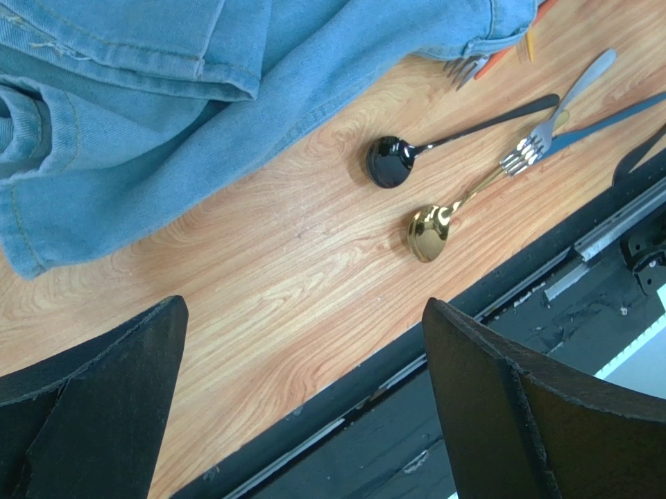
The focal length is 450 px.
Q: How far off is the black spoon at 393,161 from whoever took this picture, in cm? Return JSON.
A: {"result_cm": 33.7}
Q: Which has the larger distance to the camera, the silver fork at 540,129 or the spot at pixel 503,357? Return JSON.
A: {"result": "silver fork at 540,129"}
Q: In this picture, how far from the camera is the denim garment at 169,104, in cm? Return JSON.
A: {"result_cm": 27.5}
